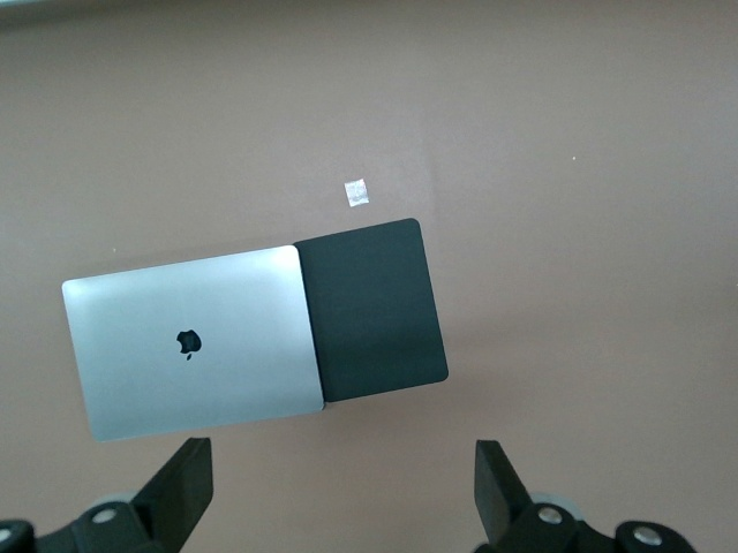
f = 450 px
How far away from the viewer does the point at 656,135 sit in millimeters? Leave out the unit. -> 529
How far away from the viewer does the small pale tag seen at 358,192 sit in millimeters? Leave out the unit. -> 545
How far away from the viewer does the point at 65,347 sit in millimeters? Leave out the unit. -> 570
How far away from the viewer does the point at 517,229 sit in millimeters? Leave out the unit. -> 543
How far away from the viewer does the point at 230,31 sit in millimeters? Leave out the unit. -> 535
